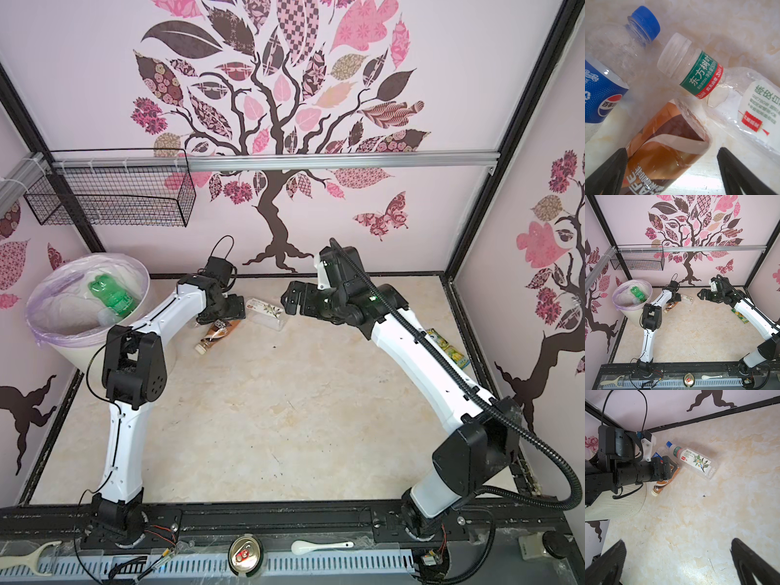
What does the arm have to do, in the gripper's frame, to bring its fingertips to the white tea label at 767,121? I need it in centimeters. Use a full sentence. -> My fingers reach the white tea label at 767,121 once I move 8.5 cm right, 2.4 cm up and 1.2 cm forward.
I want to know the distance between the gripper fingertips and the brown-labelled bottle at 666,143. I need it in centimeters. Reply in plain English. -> Distance from the fingertips to the brown-labelled bottle at 666,143: 1.4 cm.
